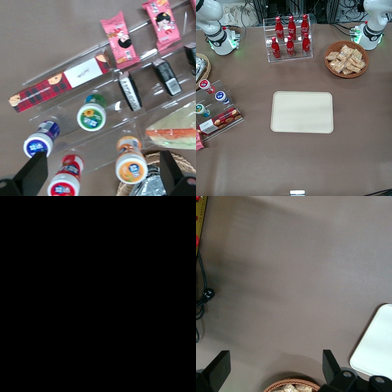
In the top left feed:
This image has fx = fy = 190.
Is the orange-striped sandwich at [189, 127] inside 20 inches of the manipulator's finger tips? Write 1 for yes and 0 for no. 1
